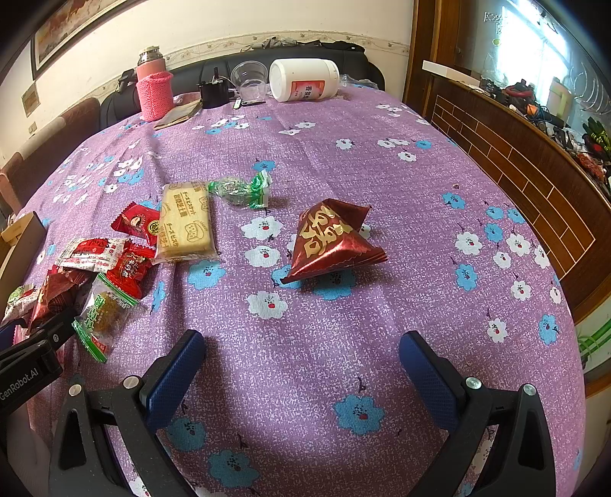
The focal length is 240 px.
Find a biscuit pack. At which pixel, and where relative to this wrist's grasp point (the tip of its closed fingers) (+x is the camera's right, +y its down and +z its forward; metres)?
(186, 224), offset (-0.082, -0.064, 0.019)

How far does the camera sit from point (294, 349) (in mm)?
111

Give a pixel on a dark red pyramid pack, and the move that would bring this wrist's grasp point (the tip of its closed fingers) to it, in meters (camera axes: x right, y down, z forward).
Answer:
(328, 240), offset (0.013, -0.049, -0.006)

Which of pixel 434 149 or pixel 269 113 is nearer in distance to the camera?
pixel 434 149

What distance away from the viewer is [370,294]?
0.426ft

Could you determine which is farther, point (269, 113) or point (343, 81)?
point (343, 81)

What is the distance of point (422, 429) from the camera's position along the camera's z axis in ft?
0.271

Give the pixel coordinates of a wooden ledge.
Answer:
[534, 160]

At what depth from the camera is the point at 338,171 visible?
20.3 cm

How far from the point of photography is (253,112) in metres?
0.316

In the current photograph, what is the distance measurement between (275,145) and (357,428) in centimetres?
26.1

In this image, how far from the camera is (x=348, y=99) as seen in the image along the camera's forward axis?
0.358 meters

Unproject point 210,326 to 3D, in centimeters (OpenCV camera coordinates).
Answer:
(-4.9, 3.4, 11.8)

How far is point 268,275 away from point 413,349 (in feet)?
0.294

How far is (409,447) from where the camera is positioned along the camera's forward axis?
7.8cm

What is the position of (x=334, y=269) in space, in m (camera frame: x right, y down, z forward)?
(0.016, 0.003, 0.119)

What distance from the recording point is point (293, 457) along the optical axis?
0.079 meters

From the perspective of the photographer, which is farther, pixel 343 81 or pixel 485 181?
pixel 343 81

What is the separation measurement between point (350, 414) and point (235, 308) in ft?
0.268

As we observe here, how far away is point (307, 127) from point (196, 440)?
0.331 metres
